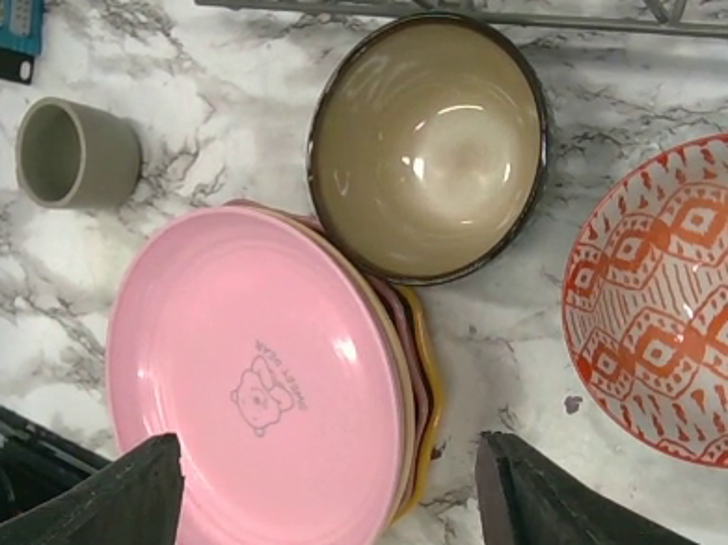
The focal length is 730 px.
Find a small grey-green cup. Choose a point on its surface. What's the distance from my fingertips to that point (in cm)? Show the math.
Where the fingertips would meet: at (332, 450), depth ≈ 14.9 cm
Small grey-green cup: at (60, 149), depth ≈ 47.0 cm
Ahead = object depth - fingertip depth = 47.0 - 14.9 = 32.1 cm
Right of the fingertips ≈ -18.9 cm
Down from the fingertips ≈ -15.3 cm
Total distance = √(ahead² + right² + down²) = √(32.1² + (-18.9)² + (-15.3)²) = 40.3 cm
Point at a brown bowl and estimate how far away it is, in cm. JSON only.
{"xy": [427, 131], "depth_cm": 35.2}
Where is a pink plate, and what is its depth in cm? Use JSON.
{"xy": [246, 348], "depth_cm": 38.6}
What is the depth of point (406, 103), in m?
0.342
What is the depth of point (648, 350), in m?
0.306
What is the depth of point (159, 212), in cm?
47.2
